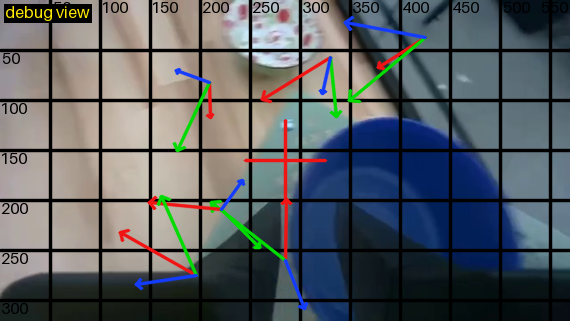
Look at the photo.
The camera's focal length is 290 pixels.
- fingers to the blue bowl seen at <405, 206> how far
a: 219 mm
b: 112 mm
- b
